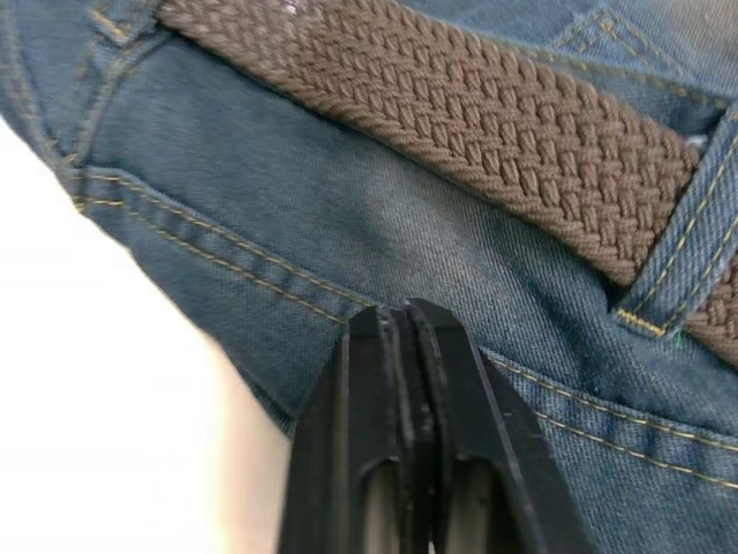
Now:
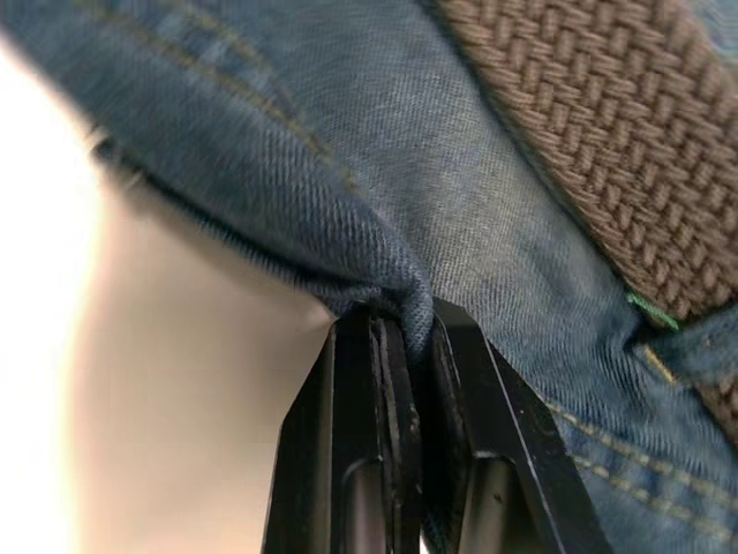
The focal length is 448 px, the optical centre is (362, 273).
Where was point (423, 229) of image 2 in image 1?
[587, 328]
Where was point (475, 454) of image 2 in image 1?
on the gripper
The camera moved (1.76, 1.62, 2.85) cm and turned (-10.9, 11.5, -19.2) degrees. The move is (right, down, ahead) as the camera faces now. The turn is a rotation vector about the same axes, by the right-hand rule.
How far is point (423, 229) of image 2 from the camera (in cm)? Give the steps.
In image 1: (587, 328)
Lens distortion: small
Corrected for the turn = (587, 328) rotated by (10.9, -11.5, 19.2) degrees = (468, 293)
Disparity in y = 293 − 229 = 64 px
Pixels from centre = 293 − 273 = 20 px
Depth = (focal length × move down − pixels from centre × move ahead) ÷ disparity = (448 × 1.62 − 20 × 2.85) ÷ 64 = (725.76 − 57) ÷ 64 = 668.76 ÷ 64 = 10.4 cm
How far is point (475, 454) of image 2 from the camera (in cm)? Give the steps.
In image 1: it moves with the camera, so can't triangulate
Estimated depth ≈ 5.7 cm
